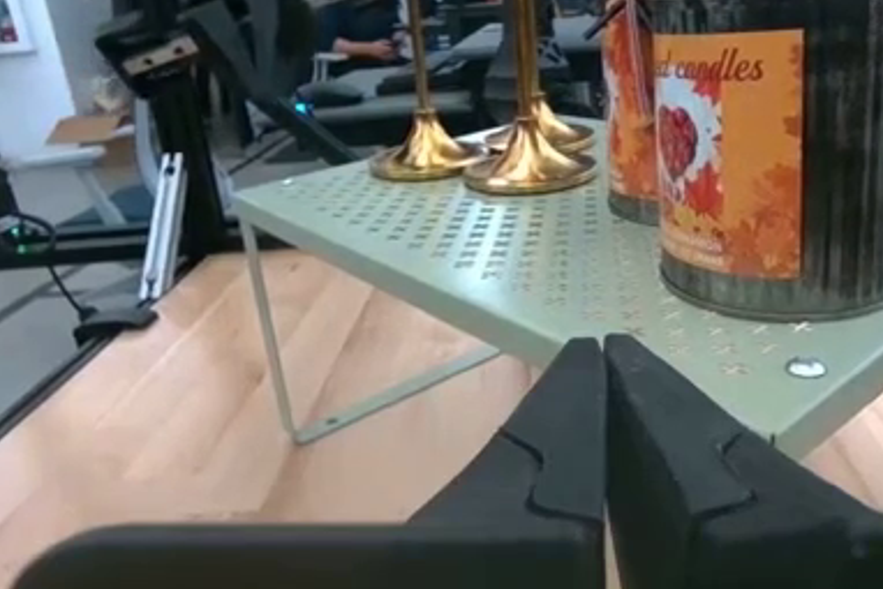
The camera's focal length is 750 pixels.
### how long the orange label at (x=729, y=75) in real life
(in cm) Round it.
Taking its longest dimension, the orange label at (x=729, y=75) measures about 6 cm.

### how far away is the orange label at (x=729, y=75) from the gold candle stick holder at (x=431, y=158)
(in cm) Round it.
The Euclidean distance from the gold candle stick holder at (x=431, y=158) to the orange label at (x=729, y=75) measures 24 cm.

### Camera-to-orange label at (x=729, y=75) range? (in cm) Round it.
The camera is separated from the orange label at (x=729, y=75) by 17 cm.

